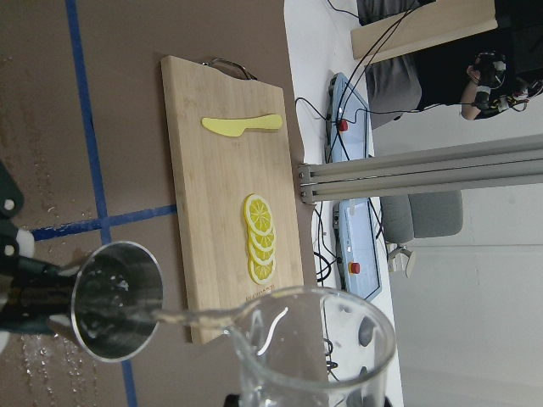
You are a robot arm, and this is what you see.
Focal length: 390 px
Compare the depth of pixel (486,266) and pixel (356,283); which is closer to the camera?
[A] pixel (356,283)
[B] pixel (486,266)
[A]
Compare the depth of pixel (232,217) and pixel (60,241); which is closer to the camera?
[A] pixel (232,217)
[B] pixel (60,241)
[B]
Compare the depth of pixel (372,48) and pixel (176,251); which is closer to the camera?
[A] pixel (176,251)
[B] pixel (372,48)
[A]
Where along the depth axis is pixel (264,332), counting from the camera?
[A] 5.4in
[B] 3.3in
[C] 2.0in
[A]
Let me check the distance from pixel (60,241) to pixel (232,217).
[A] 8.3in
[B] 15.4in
[A]
